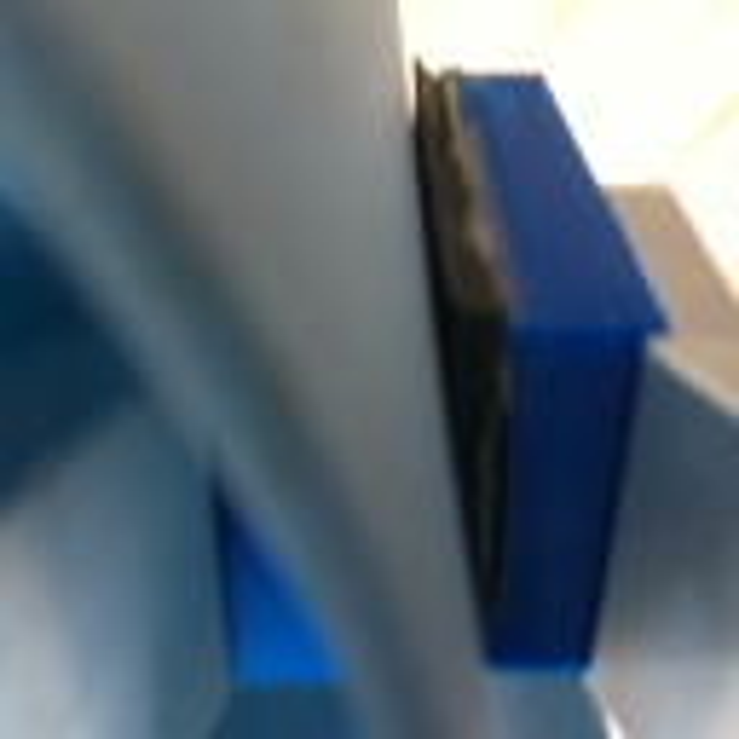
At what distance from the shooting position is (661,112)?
32.2cm

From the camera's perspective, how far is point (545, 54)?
31.7cm

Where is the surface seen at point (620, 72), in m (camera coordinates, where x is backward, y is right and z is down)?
(-0.318, 0.110, -0.098)

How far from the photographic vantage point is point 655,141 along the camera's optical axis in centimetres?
32.6

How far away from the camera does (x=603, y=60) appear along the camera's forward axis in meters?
0.316

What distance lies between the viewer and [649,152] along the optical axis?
1.076 feet

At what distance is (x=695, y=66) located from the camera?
1.040 feet

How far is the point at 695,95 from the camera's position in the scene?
0.320 meters

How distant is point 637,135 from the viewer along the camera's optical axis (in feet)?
1.069

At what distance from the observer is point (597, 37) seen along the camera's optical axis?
0.314 meters
